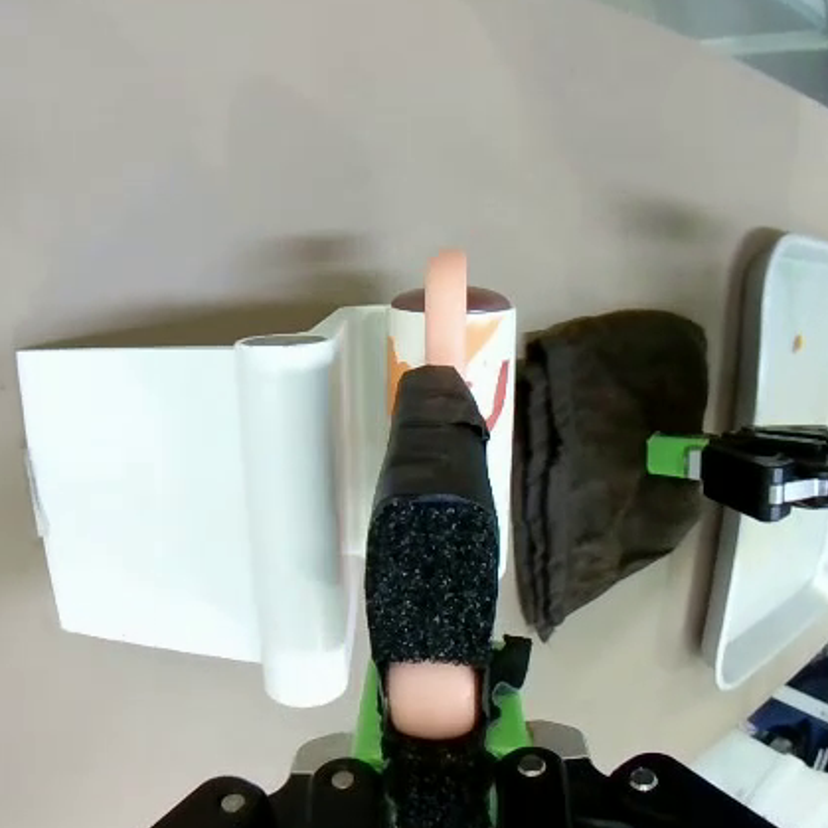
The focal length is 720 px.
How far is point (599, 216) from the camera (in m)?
0.350
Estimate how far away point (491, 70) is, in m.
0.291
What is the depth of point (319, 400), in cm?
18.0
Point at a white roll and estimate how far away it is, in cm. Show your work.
Position in the image: (285, 372)
Edge pixels: (249, 523), (336, 519)
Size in pixels = sqrt((336 - 249)^2 + (523 - 519)^2) = 87 px
Actual size ≈ 2.3 cm
Distance = focal length * actual size / size in pixels = 720 * 2.3 / 87 = 19.0 cm
